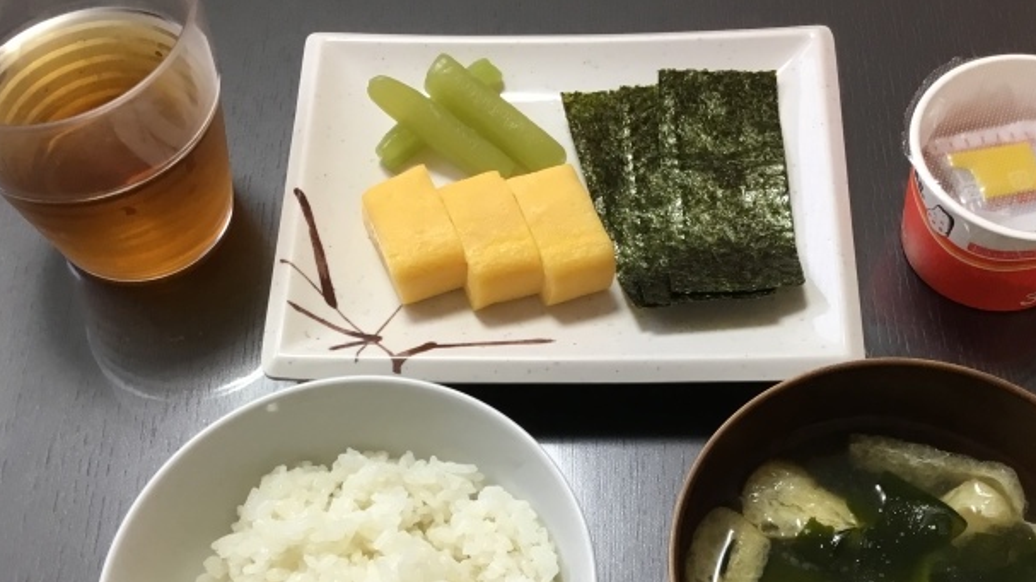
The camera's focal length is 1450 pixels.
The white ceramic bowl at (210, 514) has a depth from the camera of 0.354m.
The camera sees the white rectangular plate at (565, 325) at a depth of 0.412m.
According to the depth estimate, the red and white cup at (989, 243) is 0.387m from the camera.
